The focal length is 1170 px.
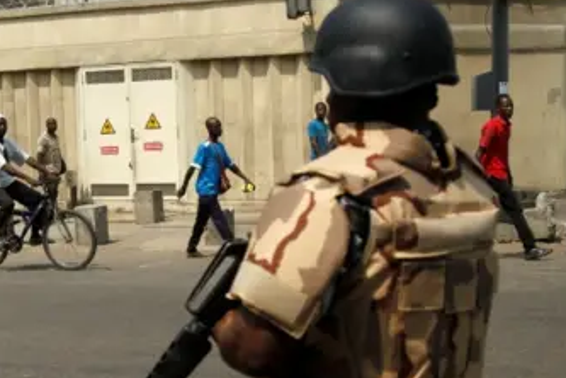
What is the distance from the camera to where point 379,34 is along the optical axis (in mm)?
2275

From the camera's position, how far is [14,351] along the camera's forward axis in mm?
7709

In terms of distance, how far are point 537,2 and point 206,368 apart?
13.7 m

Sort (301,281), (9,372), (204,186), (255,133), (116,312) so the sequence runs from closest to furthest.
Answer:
(301,281), (9,372), (116,312), (204,186), (255,133)

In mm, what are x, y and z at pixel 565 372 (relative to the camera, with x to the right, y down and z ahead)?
(1601, 1040, 6758)

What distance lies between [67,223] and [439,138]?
10333mm

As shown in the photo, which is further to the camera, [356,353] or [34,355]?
[34,355]

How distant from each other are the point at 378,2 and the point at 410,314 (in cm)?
62

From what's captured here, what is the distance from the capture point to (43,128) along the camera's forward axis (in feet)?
65.2

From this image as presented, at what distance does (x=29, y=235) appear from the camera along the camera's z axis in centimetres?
1245

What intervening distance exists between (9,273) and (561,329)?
635cm

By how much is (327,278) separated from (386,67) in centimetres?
44

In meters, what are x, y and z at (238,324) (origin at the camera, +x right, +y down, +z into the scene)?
(-0.08, 0.25, 2.13)

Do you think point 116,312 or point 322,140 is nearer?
point 116,312

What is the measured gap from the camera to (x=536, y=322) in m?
8.38

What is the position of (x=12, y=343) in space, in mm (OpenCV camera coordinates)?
(-1875, 1067, 8026)

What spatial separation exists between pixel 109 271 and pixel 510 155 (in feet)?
28.2

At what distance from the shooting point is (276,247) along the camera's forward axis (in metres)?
2.10

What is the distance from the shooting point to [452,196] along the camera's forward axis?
2.31m

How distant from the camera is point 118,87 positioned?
19.2 m

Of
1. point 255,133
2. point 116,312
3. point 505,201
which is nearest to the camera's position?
point 505,201

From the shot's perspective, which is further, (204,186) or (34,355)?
(204,186)

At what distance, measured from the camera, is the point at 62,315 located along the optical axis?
9188mm
